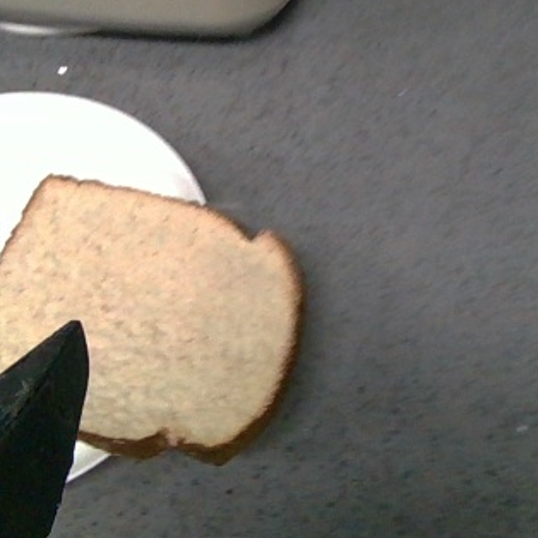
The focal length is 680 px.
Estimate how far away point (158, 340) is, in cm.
26.0
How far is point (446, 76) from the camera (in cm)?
37.2
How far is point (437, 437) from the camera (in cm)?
27.6
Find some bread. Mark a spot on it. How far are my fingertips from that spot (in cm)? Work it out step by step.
Where the fingertips would meet: at (354, 341), depth ≈ 10.0 cm
Bread: at (187, 304), depth ≈ 26.7 cm
Ahead = object depth − fingertip depth = 26.7 − 10.0 = 16.7 cm
Right of the fingertips ≈ -5.2 cm
Down from the fingertips ≈ 2.3 cm
Straight-line distance = √(ahead² + right² + down²) = √(16.7² + (-5.2)² + 2.3²) = 17.6 cm
